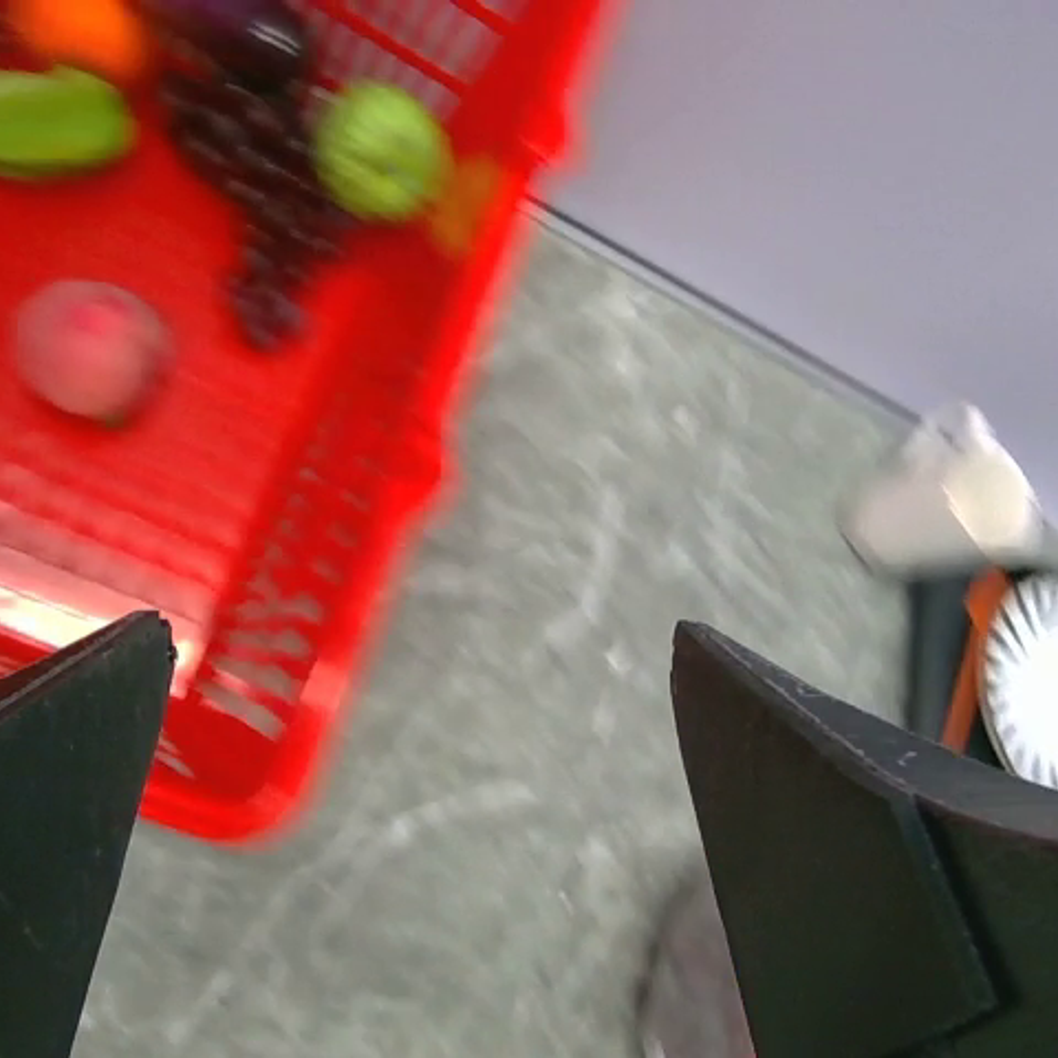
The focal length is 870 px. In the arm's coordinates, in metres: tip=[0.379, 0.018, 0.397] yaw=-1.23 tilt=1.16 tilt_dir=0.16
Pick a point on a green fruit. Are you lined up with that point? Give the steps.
Green fruit: at (382, 148)
Where the gripper would land, going straight down: (203, 709)
Error right in the image ≈ 0.064 m
Error up in the image ≈ 0.308 m
Image right, in the arm's axes = (cos(yaw), sin(yaw)) = (cos(-1.23), sin(-1.23)) = (0.334, -0.942)
Image up, in the arm's axes = (-sin(yaw), cos(yaw)) = (0.942, 0.334)
Move = error right * image right + error up * image up = 0.064 * (0.334, -0.942) + 0.308 * (0.942, 0.334) = (0.312, 0.043) m
New position = tip + move = (0.379, 0.018) + (0.312, 0.043) = (0.691, 0.061) m
Length of the move = sqrt(0.312^2 + 0.043^2) = 0.315 m
Lined up (within 0.02 m)? 0.315 >= 0.02, so no
